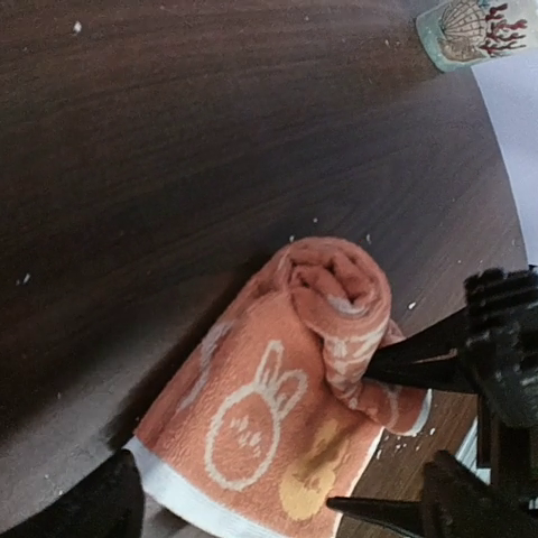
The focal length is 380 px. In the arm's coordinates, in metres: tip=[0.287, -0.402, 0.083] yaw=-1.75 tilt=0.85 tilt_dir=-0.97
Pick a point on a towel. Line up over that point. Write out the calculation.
Towel: pixel (265, 428)
Where the gripper would land: (196, 433)
Gap right in the picture: about 0.039 m
Gap up in the picture: about -0.005 m
Picture right, in the arm's axes = (cos(yaw), sin(yaw)) = (cos(-1.75), sin(-1.75)) = (-0.178, -0.984)
Picture up, in the arm's axes = (-sin(yaw), cos(yaw)) = (0.984, -0.178)
Move = gap right * picture right + gap up * picture up = 0.039 * (-0.178, -0.984) + (-0.005) * (0.984, -0.178) = (-0.012, -0.037) m
New position = tip + move = (0.287, -0.402) + (-0.012, -0.037) = (0.275, -0.439) m
Length of the move = sqrt((-0.012)^2 + (-0.037)^2) = 0.039 m
Already lined up (within 0.02 m)? 0.039 >= 0.02, so no
